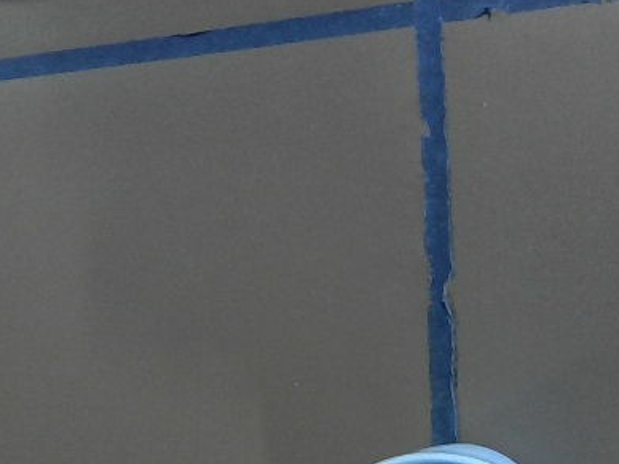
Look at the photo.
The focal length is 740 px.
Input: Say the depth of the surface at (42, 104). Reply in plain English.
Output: Around 31.9 cm.
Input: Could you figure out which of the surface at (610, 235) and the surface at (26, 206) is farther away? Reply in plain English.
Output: The surface at (26, 206), I'd say.
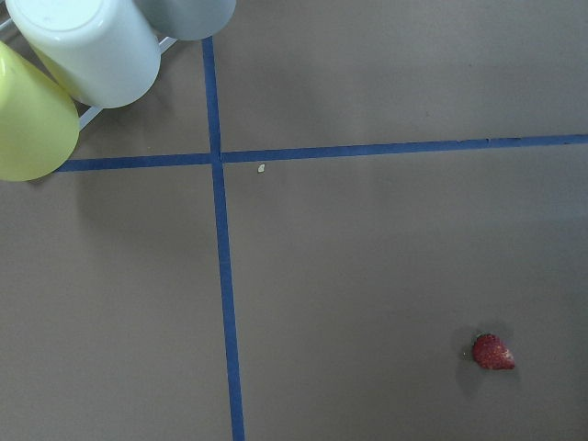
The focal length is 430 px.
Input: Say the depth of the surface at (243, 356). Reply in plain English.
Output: Around 36.4 cm.
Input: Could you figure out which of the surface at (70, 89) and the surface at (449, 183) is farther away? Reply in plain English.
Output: The surface at (449, 183), I'd say.
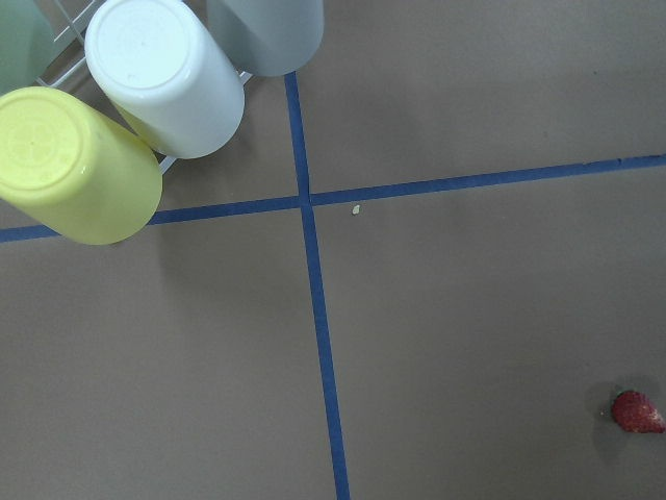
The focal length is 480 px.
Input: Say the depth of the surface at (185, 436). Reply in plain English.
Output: Around 36.0 cm.
